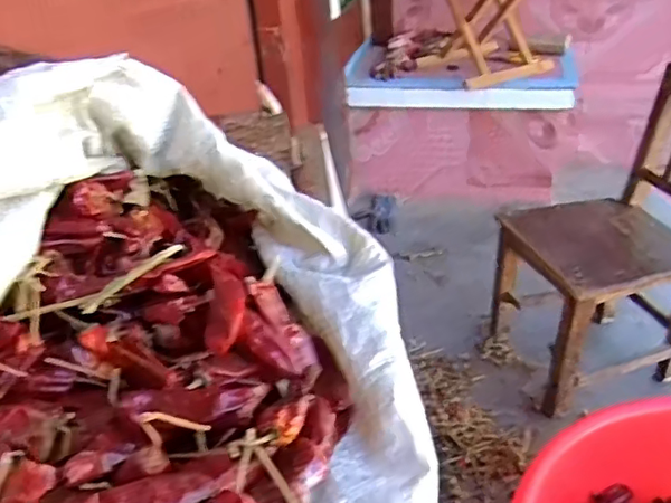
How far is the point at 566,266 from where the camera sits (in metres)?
1.074

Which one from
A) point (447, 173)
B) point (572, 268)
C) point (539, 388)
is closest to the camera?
point (572, 268)

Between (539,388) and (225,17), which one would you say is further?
(225,17)

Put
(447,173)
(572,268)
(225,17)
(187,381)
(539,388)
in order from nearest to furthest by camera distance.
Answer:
(187,381) < (572,268) < (539,388) < (225,17) < (447,173)

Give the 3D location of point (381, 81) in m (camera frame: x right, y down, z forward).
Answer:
(0.115, -0.421, 1.636)

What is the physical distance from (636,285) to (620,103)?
0.704 meters

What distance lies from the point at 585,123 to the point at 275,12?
2.743ft

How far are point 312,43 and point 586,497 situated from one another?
3.627 ft

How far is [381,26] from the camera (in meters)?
1.704

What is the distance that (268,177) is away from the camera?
640mm

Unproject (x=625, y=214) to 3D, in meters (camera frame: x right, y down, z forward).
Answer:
(0.503, -0.065, 1.140)

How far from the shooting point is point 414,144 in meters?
1.749

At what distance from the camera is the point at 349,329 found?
0.508m

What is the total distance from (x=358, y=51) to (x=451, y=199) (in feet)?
1.564

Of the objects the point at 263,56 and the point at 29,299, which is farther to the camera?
the point at 263,56

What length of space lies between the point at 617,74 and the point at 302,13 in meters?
0.745

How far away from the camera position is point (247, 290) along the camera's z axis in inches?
19.85

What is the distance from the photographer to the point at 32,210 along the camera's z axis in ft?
1.578

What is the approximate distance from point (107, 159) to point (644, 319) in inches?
43.61

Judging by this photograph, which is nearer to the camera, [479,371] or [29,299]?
[29,299]

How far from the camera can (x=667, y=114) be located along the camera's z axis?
1.087 m

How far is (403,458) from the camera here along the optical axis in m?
0.454

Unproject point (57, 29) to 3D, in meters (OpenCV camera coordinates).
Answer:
(-0.523, -0.418, 1.265)
